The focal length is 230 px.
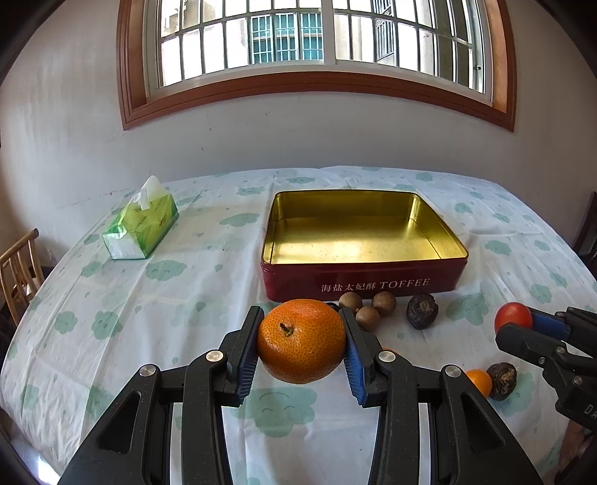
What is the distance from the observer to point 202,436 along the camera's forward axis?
0.135 ft

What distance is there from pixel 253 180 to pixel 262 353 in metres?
0.50

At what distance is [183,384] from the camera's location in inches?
2.59

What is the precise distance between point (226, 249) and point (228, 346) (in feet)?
0.80

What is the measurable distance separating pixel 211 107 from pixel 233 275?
2.015ft

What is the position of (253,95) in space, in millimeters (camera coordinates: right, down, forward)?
(-139, -476, 567)

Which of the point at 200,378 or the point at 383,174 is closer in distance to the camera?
the point at 200,378

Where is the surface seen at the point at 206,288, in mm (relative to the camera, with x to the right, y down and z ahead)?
(-112, 43, 256)

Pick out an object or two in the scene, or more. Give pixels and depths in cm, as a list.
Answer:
- toffee tin [363, 282]: 22.3 cm
- mandarin [301, 341]: 8.7 cm
- worktop [112, 299]: 23.6 cm

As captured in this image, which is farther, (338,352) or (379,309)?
(379,309)

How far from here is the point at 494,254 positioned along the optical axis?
0.926ft

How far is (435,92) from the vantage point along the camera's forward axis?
511 mm

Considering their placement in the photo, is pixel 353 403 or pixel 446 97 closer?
pixel 353 403

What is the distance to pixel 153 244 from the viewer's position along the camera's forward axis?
12.56 inches

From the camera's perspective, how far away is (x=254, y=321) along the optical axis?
0.10 meters

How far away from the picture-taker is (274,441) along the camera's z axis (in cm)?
12.6

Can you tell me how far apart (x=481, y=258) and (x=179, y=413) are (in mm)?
430

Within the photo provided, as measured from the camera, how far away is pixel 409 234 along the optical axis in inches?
13.09
